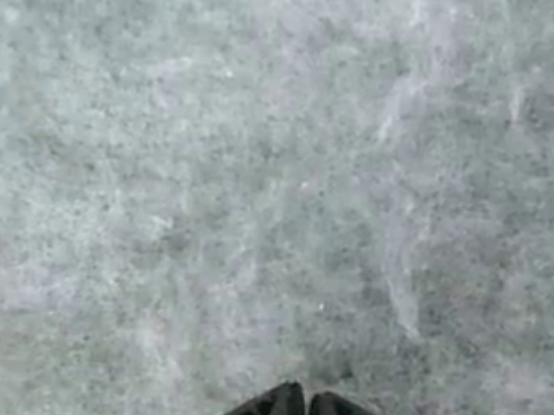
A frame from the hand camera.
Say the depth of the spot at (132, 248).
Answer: 14.8 centimeters
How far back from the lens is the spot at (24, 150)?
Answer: 15.0 centimeters
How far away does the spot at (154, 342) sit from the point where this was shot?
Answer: 14.7 centimeters
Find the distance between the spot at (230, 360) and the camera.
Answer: 14.6 centimeters
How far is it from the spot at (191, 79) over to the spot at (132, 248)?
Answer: 3.2 centimeters
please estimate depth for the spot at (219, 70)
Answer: 15.1 centimeters
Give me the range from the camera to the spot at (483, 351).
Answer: 14.7 centimeters
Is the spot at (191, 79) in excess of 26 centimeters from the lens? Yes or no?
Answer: no
